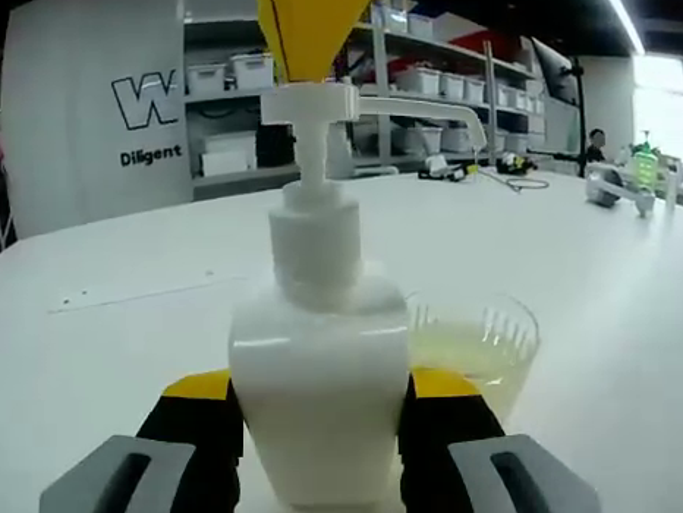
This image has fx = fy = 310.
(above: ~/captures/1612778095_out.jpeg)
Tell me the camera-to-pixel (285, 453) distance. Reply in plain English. The camera is 98 millimeters from pixel (285, 453).
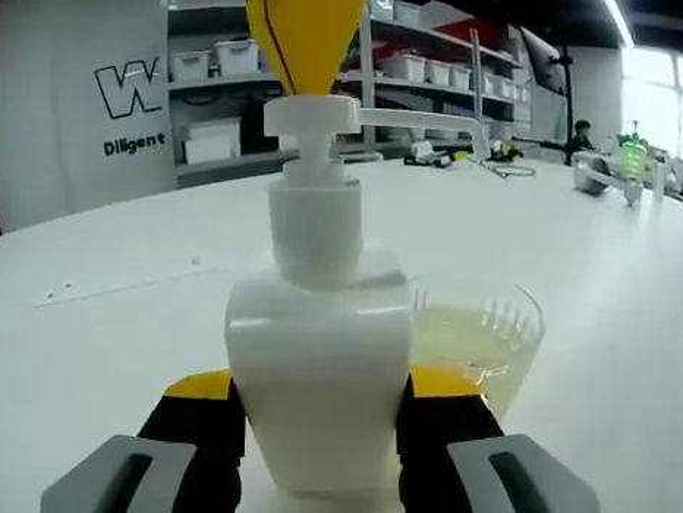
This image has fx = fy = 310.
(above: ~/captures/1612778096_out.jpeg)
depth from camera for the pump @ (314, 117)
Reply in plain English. The depth is 85 millimeters.
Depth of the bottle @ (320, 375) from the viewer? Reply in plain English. About 87 millimeters from the camera.
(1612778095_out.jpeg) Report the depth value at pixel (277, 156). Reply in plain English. Looks like 2266 millimeters.
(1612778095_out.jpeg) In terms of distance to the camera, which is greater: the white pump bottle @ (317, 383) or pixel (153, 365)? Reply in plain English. That's pixel (153, 365).
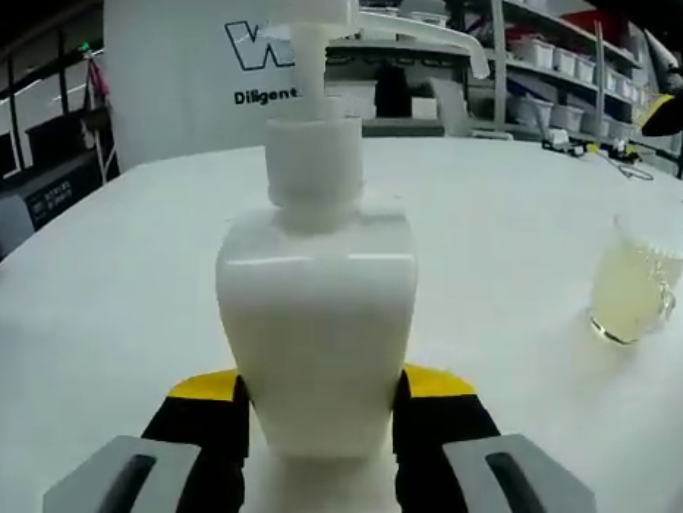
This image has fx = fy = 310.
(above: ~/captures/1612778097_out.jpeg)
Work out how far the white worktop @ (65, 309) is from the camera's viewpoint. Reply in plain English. Estimated at 231 millimeters.
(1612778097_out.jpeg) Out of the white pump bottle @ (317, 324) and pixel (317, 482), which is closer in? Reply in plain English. Looks like the white pump bottle @ (317, 324).
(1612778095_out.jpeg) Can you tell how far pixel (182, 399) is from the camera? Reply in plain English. Estimated at 82 millimeters.
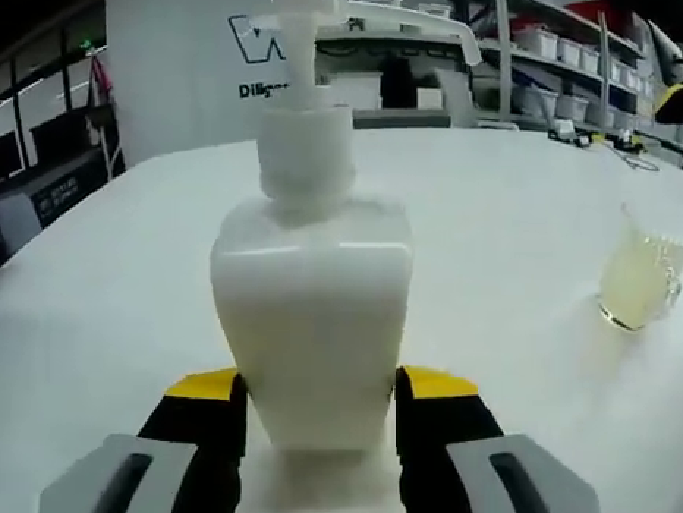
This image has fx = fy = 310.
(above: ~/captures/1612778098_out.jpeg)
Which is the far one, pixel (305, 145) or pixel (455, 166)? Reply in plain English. I'd go with pixel (455, 166).
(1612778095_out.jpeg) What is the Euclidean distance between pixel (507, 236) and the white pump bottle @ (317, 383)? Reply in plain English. My estimate is 543 millimeters.
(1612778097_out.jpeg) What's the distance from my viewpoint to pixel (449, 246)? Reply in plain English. Approximately 340 millimeters.
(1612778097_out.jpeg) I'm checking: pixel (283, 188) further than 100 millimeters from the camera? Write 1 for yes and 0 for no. 0
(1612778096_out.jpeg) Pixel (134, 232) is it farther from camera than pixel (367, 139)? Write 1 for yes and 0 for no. 0
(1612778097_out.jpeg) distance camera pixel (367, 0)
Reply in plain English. Looks like 1772 millimeters.
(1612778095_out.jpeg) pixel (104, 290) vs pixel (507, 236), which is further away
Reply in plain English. Pixel (507, 236), by depth.
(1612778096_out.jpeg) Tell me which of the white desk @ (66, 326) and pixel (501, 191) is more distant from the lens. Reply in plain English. Pixel (501, 191) sits farther back.
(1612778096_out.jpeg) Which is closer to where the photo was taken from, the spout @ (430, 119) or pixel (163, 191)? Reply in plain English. The spout @ (430, 119) is closer.
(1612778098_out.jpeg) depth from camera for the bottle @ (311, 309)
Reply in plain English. 78 millimeters.
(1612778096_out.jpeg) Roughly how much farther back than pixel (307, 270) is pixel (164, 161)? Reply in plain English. Close to 1931 millimeters.
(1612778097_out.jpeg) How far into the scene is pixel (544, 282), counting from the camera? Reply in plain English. Around 267 millimeters.
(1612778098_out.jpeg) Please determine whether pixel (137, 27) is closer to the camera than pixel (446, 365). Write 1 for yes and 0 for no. 0
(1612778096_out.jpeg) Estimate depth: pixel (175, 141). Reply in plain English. It's roughly 1940 millimeters from the lens.
